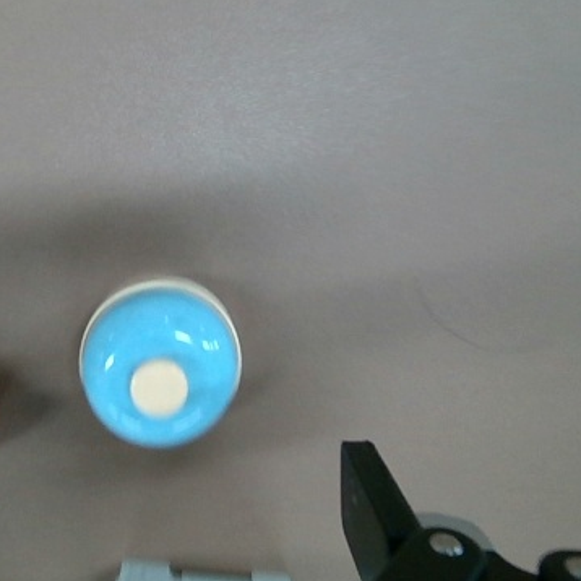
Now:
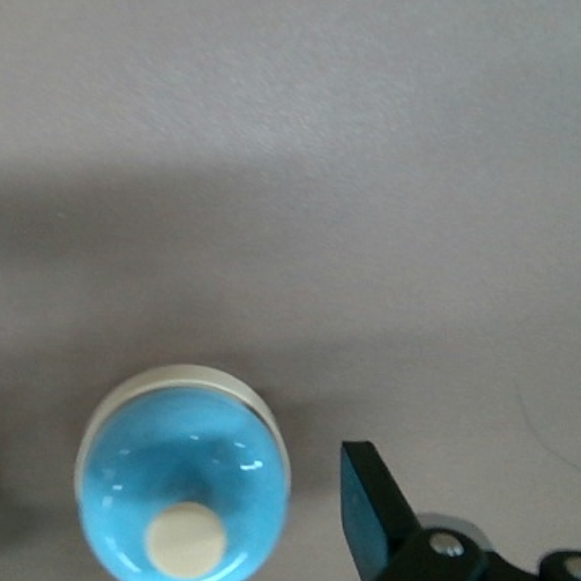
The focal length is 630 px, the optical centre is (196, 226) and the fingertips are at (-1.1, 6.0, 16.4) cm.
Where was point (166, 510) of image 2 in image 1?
[145, 364]
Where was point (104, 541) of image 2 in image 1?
[100, 397]
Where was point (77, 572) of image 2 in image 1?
[82, 441]
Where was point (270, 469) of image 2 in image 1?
[225, 349]
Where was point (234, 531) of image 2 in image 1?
[196, 382]
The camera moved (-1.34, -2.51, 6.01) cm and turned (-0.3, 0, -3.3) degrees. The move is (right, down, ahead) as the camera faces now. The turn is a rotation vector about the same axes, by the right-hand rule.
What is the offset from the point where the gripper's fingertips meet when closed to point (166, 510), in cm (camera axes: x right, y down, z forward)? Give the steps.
Same point in image 1: (145, 364)
Lens distortion: small
Without the rotation = (145, 364) rotated by (0.3, 0, 3.3) degrees = (137, 357)
Shift in y = 357 - 510 = -153 px
Pixels from centre = 357 - 226 = 131 px
Depth = (focal length * move down - pixels from centre * move ahead) / shift = (630 * (-2.51) - 131 * 6.01) / (-153) = (-1581.3 - 787.31) / (-153) = -2368.61 / (-153) = 15.5 cm
Right of the camera = (x - centre x) * depth / focal length = (166 - 196) * 15.5 / 630 = -0.7 cm
Down from the camera = (y - centre y) * depth / focal length = (510 - 226) * 15.5 / 630 = 7.0 cm
Offset = (right, down, depth) - fingertips = (-0.7, 7.0, 15.5) - (-1.1, 6.0, 16.4) = (0.4, 1.0, -0.9) cm
Would closing now pinch that exact spot? yes
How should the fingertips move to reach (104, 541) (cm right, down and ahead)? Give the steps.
Same point in image 1: (100, 397)
Lens distortion: small
Without the rotation = (100, 397) rotated by (0.3, 0, 3.3) degrees = (91, 388)
Shift in y = 388 - 541 = -153 px
Pixels from centre = 388 - 226 = 162 px
Depth = (focal length * move down - pixels from centre * move ahead) / shift = (630 * (-2.51) - 162 * 6.01) / (-153) = (-1581.3 - 973.62) / (-153) = -2554.92 / (-153) = 16.7 cm
Right of the camera = (x - centre x) * depth / focal length = (104 - 196) * 16.7 / 630 = -2.4 cm
Down from the camera = (y - centre y) * depth / focal length = (541 - 226) * 16.7 / 630 = 8.3 cm
Offset = (right, down, depth) - fingertips = (-2.4, 8.3, 16.7) - (-1.1, 6.0, 16.4) = (-1.3, 2.3, 0.3) cm
Would closing now pinch that exact spot? no
